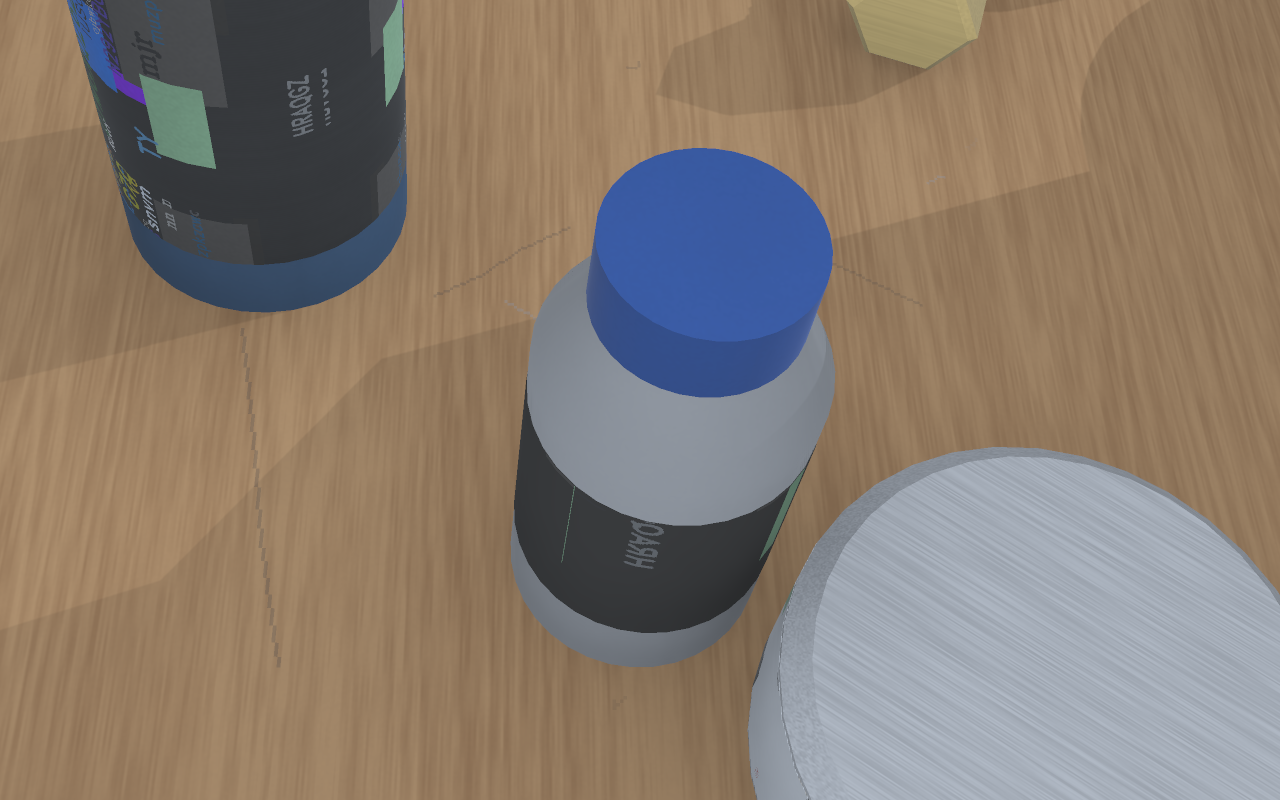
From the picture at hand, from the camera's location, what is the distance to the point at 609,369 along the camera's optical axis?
0.651 feet

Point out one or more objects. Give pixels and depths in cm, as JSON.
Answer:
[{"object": "bottle", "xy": [671, 407], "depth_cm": 19.7}]

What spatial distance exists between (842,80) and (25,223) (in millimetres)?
168

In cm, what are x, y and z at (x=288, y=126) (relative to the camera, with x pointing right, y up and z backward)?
(-5.6, 4.3, -24.3)

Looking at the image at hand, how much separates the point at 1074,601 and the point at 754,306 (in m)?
0.081

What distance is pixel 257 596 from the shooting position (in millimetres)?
256

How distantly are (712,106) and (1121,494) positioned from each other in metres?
0.126

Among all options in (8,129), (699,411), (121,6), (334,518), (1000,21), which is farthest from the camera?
(1000,21)

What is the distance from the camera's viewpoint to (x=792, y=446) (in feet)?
0.680

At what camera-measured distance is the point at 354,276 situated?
0.287 meters

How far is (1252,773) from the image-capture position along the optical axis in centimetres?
22.2

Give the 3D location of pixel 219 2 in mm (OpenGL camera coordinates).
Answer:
(-60, 56, -218)

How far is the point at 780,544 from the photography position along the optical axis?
0.892ft

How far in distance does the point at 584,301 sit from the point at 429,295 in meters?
0.094

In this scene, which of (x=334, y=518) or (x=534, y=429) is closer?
(x=534, y=429)

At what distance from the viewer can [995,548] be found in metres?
0.236

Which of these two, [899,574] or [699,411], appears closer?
[699,411]

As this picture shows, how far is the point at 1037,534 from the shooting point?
23.8 centimetres
